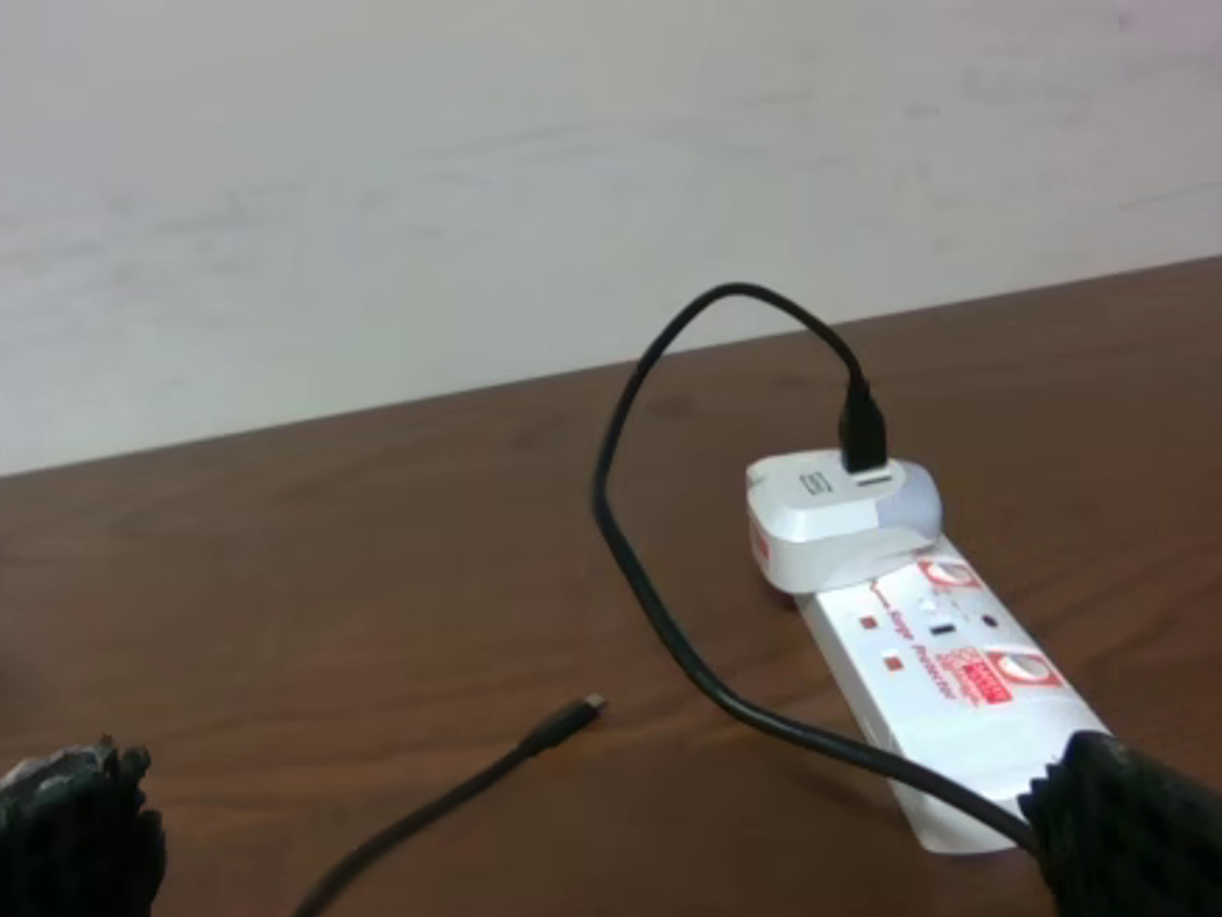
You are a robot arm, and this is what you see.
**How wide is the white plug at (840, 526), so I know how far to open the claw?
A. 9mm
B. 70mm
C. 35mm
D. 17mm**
B. 70mm

